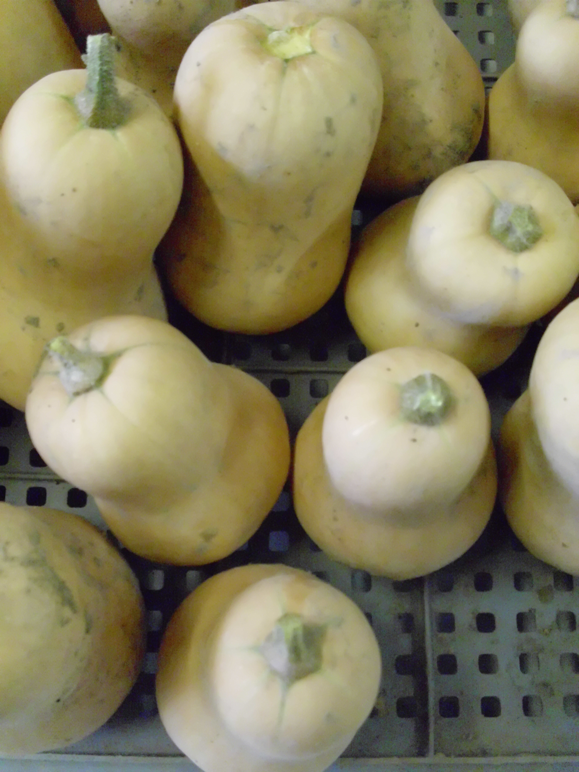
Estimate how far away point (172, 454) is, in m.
0.318
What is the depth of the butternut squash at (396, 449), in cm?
37.4
